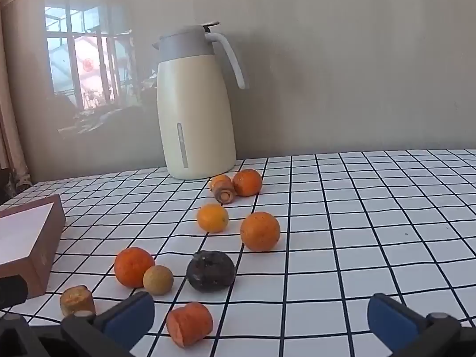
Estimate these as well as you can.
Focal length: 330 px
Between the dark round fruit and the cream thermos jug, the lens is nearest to the dark round fruit.
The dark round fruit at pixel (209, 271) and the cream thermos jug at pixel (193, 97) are 14 in apart.
